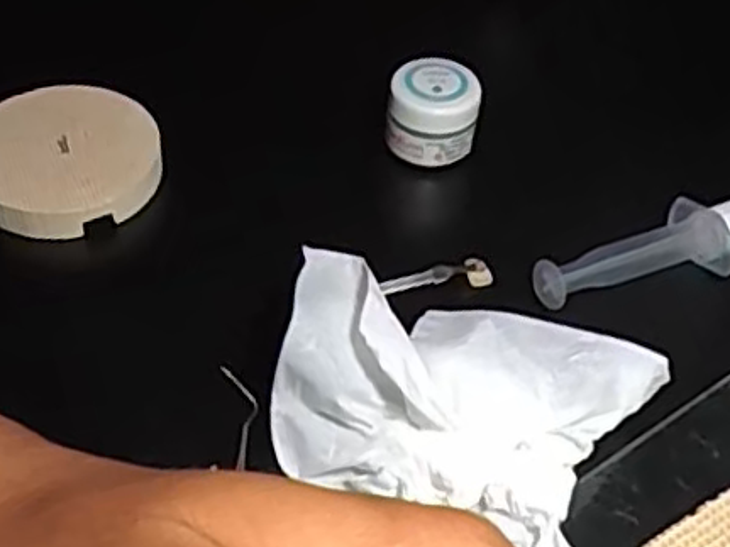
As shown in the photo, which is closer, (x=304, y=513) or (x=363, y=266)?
(x=304, y=513)

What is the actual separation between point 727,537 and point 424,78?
186mm

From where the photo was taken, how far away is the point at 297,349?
10.14 inches

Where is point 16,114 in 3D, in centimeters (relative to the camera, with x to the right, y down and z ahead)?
(-12.8, -5.8, 35.3)

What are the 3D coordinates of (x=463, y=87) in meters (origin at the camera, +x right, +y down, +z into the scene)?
(0.035, -0.067, 0.356)

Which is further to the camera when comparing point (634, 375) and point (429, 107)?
point (429, 107)

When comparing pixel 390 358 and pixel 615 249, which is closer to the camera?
pixel 390 358

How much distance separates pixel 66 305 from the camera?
1.165 ft

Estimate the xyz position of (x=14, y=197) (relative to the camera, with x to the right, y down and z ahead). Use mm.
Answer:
(-119, -26, 324)

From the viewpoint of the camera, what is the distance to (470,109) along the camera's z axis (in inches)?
13.83

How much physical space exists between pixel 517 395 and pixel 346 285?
5.7 cm

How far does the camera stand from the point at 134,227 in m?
0.341

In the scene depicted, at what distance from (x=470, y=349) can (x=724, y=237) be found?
4.23 inches

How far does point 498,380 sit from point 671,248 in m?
0.094

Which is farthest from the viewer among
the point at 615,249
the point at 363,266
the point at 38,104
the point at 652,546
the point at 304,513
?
the point at 38,104

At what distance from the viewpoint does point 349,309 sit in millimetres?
271

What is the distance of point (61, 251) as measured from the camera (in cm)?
33.5

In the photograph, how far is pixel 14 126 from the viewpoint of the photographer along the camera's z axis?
349mm

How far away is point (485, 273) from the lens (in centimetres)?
32.7

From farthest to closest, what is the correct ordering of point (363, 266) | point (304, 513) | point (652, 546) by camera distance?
point (363, 266)
point (652, 546)
point (304, 513)

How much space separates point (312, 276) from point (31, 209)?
111mm

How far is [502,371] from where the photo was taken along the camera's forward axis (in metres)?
0.272

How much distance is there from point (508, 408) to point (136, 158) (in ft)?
0.527
